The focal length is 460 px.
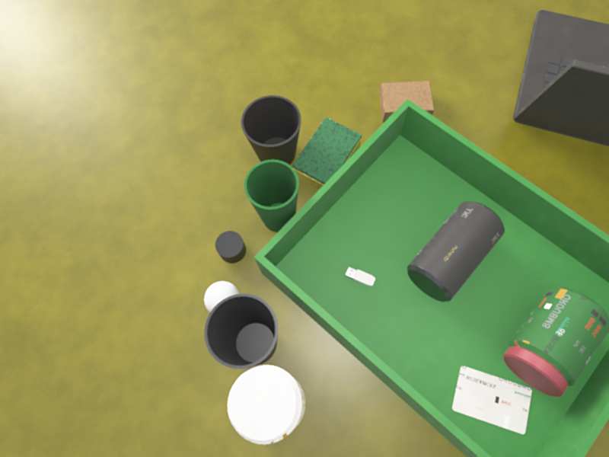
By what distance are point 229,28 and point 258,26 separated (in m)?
0.049

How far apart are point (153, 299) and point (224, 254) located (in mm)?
116

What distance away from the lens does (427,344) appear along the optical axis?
0.580 metres

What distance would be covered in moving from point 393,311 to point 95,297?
0.399m

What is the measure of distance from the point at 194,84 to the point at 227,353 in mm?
439

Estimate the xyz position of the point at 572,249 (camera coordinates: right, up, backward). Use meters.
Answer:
(0.350, -0.027, -0.600)

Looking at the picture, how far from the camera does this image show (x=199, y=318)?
1.984 feet

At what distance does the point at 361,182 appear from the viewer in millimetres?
663

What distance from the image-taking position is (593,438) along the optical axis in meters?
0.472

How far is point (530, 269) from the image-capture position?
60.9 cm

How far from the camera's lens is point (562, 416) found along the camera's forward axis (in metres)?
0.545

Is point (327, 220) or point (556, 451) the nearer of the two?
point (556, 451)

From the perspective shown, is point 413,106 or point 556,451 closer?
point 556,451

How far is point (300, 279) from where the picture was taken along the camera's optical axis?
615 mm

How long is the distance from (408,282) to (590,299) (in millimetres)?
206

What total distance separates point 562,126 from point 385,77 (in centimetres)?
26.7

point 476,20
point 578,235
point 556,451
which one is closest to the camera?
point 556,451

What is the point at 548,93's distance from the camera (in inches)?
22.23

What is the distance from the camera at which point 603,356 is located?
56.8 cm

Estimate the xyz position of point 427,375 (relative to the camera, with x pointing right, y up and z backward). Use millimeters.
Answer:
(152, -181, -567)

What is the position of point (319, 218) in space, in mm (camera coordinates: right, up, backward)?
(21, 13, -640)

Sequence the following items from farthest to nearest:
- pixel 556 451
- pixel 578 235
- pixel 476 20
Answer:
1. pixel 476 20
2. pixel 578 235
3. pixel 556 451
